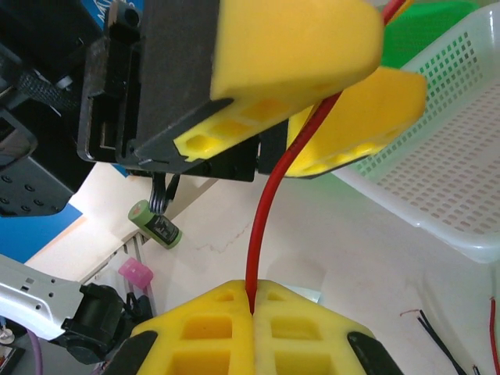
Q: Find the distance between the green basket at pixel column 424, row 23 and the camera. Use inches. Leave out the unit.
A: 22.1
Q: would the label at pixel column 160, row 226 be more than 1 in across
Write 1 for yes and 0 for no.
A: 1
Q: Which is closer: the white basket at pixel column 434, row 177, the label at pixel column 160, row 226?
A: white basket
